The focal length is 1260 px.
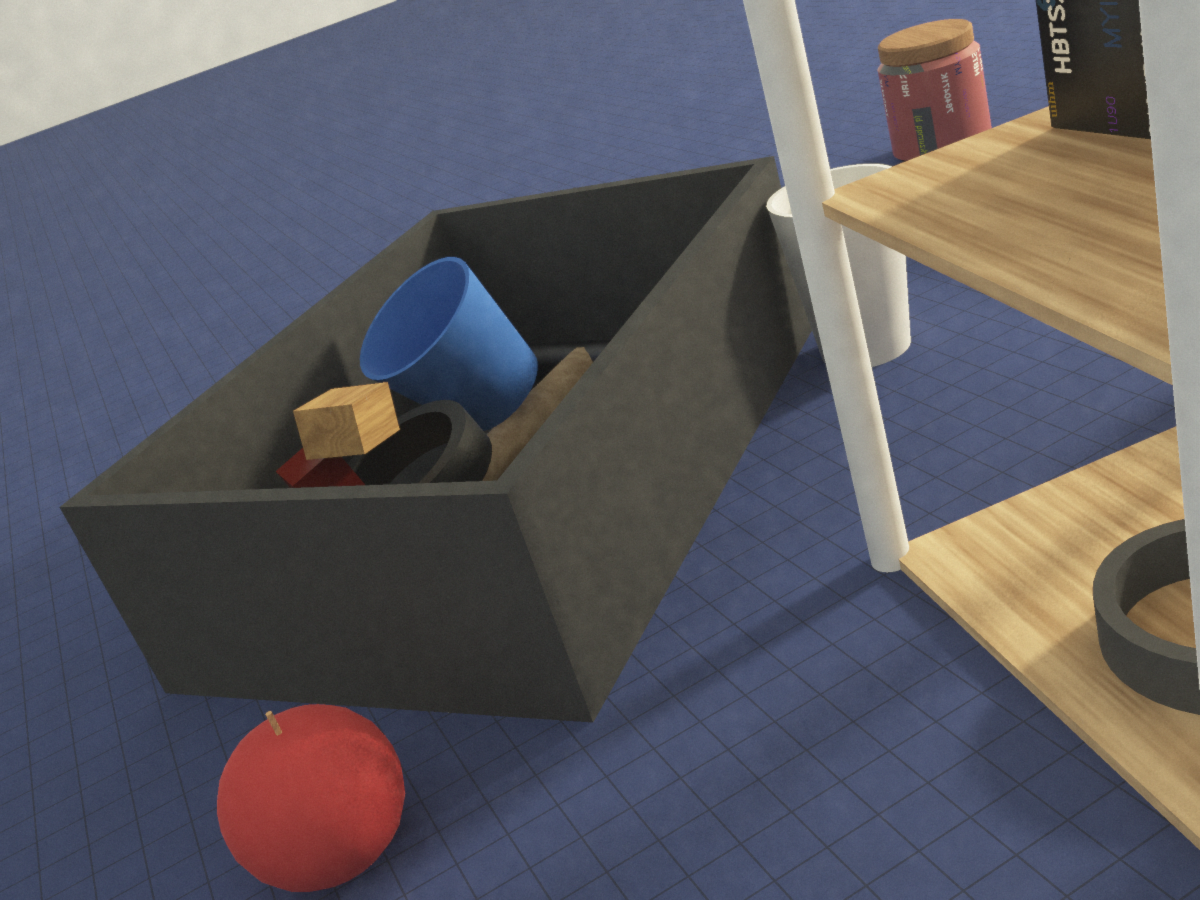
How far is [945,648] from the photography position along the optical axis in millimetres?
527

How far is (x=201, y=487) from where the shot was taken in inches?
27.13

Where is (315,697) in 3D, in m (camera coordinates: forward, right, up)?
(0.622, -0.140, -0.122)

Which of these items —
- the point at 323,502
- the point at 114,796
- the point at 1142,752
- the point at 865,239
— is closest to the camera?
the point at 1142,752

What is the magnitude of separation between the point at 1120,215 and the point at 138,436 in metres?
0.83

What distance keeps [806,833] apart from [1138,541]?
7.04 inches

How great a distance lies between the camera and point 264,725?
1.649 feet

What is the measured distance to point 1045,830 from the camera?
43.2 centimetres

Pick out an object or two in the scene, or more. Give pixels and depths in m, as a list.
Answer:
- block [346,421]: 0.645 m

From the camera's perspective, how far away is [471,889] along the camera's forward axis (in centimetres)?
48.5

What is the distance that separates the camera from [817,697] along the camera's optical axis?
52.4cm

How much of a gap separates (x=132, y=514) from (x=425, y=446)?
17.8cm

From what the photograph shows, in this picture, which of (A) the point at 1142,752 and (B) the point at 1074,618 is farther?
(B) the point at 1074,618

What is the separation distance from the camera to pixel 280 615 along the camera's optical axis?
0.60 metres

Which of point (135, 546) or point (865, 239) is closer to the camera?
point (135, 546)

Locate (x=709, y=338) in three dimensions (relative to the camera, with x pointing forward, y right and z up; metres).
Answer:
(0.683, 0.059, 0.060)

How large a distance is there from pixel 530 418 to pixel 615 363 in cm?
21.0

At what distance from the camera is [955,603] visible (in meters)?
0.54
